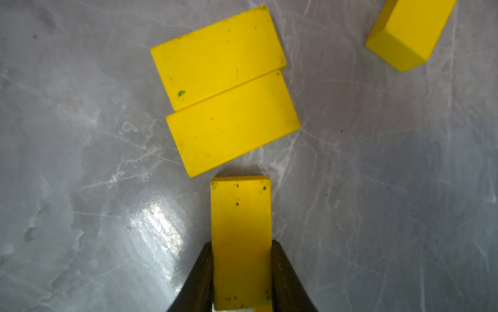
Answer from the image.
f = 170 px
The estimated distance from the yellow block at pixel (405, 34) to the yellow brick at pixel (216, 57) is four inches.
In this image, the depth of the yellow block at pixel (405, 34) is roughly four inches.
